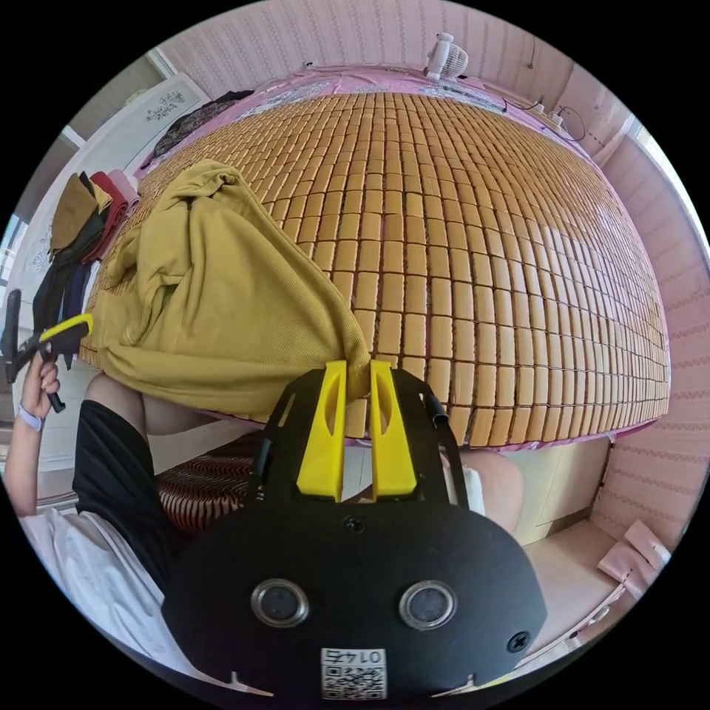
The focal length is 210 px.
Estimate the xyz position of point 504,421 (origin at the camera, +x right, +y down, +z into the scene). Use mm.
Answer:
(134, 54, 157)

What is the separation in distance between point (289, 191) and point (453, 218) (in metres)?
0.20

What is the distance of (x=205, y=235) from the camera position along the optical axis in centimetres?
16.7

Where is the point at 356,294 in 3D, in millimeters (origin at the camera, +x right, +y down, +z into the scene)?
(0, -60, 180)

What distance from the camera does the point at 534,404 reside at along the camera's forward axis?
156mm

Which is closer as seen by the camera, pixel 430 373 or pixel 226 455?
pixel 430 373

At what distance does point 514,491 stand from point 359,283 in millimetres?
246

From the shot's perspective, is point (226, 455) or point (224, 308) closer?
point (224, 308)

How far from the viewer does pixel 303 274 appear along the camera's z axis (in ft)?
0.52

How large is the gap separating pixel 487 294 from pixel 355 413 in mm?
165

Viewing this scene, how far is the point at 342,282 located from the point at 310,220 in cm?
9.2

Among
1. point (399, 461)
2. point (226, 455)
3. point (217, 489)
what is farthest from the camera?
point (226, 455)

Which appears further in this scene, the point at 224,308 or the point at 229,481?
the point at 229,481

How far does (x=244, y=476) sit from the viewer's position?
0.899 feet

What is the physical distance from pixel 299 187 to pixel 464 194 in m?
0.20

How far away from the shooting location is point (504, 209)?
0.17 metres

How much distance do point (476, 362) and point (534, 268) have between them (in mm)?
137

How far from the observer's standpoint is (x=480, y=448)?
6.42 inches

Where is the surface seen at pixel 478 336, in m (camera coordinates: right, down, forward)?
(0.109, -0.022, 0.166)

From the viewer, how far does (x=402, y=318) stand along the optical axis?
6.92 inches

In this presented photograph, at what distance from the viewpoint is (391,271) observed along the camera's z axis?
178mm

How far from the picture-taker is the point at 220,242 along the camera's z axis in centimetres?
16.8

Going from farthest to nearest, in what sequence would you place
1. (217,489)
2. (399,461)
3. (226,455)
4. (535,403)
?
(226,455), (217,489), (535,403), (399,461)
